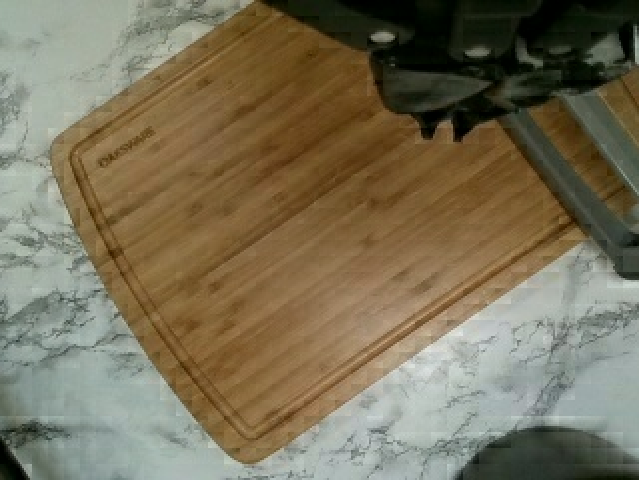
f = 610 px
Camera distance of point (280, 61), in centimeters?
The depth is 48 cm.

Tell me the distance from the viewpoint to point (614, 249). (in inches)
It's 16 in away.

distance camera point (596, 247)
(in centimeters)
It's about 46 cm away.

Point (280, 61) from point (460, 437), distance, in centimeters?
Roughly 31 cm.

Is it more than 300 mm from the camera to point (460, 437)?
Yes

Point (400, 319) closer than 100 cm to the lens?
Yes

